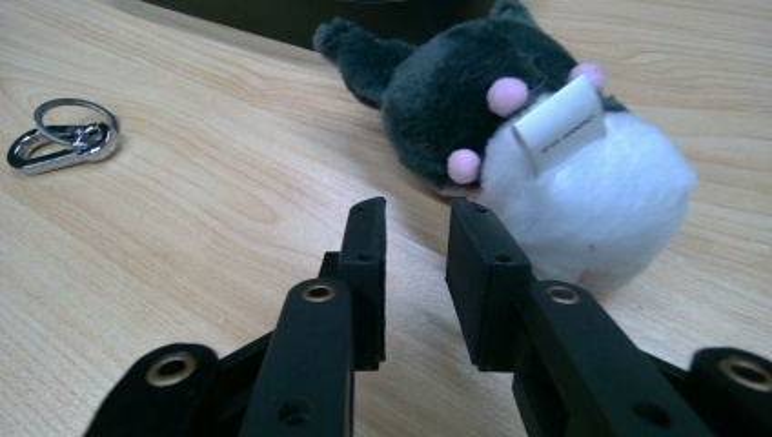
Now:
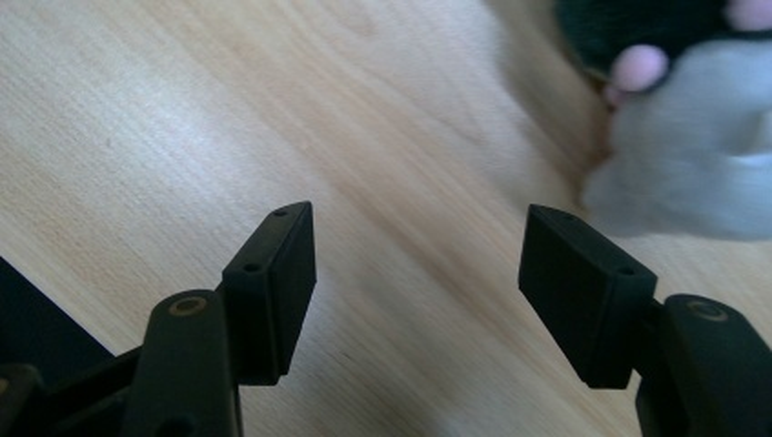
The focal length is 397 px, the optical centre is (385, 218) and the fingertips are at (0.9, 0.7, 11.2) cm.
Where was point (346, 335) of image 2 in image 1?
out of view
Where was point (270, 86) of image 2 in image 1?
[191, 278]
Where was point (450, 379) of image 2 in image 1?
out of view
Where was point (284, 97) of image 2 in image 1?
[204, 284]
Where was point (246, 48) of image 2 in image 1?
[173, 255]
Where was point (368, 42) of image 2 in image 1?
[275, 227]
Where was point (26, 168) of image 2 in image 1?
out of view
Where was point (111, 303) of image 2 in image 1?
out of view
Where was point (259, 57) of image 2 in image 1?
[183, 259]
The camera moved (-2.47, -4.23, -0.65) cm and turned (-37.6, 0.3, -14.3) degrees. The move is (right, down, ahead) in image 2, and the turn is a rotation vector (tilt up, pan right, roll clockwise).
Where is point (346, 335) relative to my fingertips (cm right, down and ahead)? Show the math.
Same point in image 1: out of view, so can't triangulate
Estimated depth ~ 12.9 cm
Right of the camera = (x - centre x) * depth / focal length = (346 - 385) * 12.9 / 397 = -1.3 cm
Down from the camera = (y - centre y) * depth / focal length = (335 - 218) * 12.9 / 397 = 3.8 cm
Offset = (right, down, depth) - fingertips = (-1.3, 3.8, 12.9) - (0.9, 0.7, 11.2) = (-2.2, 3.1, 1.7) cm
Would closing now pinch that exact spot? no
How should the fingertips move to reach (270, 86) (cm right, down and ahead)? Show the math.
Same point in image 1: (191, 278)
Lens distortion: small
With the camera's turn undone = (191, 278) rotated by (37.6, -0.3, 14.3) degrees = (180, -64)
Shift in y = -64 - 86 = -150 px
Pixels from centre = -64 - 218 = -282 px
Depth = (focal length * move down - pixels from centre * move ahead) / shift = (397 * (-4.23) - (-282) * (-0.65)) / (-150) = (-1679.31 - 183.3) / (-150) = -1862.61 / (-150) = 12.4 cm
Right of the camera = (x - centre x) * depth / focal length = (270 - 385) * 12.4 / 397 = -3.6 cm
Down from the camera = (y - centre y) * depth / focal length = (86 - 218) * 12.4 / 397 = -4.1 cm
Offset = (right, down, depth) - fingertips = (-3.6, -4.1, 12.4) - (0.9, 0.7, 11.2) = (-4.5, -4.8, 1.2) cm
Would closing now pinch that exact spot? no
